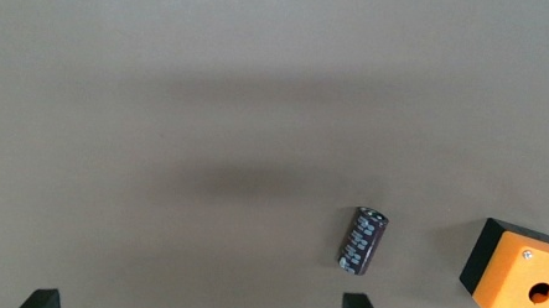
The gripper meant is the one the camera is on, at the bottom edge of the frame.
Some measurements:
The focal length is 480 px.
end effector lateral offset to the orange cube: Right: 10.8 in
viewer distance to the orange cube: 16.8 in
